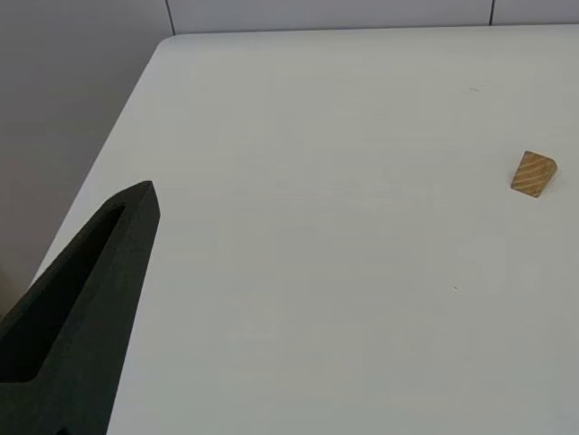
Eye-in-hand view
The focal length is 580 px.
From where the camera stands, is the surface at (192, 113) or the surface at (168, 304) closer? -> surface at (168, 304)
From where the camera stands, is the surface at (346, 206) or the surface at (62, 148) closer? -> surface at (346, 206)
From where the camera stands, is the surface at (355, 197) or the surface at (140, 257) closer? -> surface at (140, 257)
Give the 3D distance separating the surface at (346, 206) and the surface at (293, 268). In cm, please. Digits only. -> 7.8
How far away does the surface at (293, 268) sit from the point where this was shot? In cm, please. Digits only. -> 43.0
